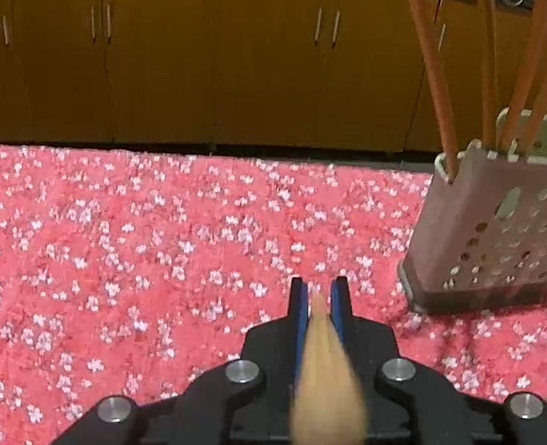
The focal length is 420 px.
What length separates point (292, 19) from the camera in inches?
47.67

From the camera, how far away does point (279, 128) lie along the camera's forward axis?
1483 mm

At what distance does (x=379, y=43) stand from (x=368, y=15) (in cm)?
10.9

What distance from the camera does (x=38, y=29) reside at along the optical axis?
1.162 m

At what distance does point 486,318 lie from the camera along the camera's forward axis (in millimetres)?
286

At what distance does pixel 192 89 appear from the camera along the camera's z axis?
1363 millimetres

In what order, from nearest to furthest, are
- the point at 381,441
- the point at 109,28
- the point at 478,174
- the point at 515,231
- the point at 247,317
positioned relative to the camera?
the point at 381,441 < the point at 478,174 < the point at 515,231 < the point at 247,317 < the point at 109,28

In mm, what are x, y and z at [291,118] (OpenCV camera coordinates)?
(63, -375, 1459)

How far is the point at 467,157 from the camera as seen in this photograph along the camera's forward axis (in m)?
0.212

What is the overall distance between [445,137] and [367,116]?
133.1cm

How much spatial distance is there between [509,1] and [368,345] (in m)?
1.534

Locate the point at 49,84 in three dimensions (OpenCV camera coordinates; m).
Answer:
(-0.840, -0.483, 1.305)

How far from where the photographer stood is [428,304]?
0.286m

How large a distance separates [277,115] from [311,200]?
1127 millimetres

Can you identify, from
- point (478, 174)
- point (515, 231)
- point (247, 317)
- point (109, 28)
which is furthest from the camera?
point (109, 28)

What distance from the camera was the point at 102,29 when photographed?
1.189 m

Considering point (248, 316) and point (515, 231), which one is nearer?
point (515, 231)

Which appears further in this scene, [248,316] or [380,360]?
[248,316]

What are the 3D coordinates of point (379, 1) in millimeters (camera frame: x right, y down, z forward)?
(330, -713, 1167)

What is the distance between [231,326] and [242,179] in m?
0.167

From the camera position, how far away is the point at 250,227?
35.1 centimetres

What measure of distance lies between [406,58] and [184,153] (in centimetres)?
90.7

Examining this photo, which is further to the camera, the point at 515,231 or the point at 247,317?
the point at 247,317
